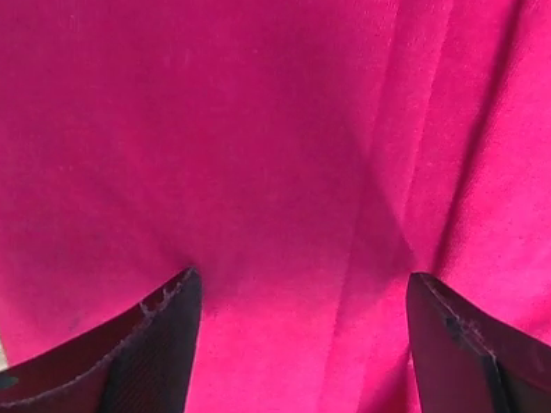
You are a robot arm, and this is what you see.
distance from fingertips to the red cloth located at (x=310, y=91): 5.4 centimetres
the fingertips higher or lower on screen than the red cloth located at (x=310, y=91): lower
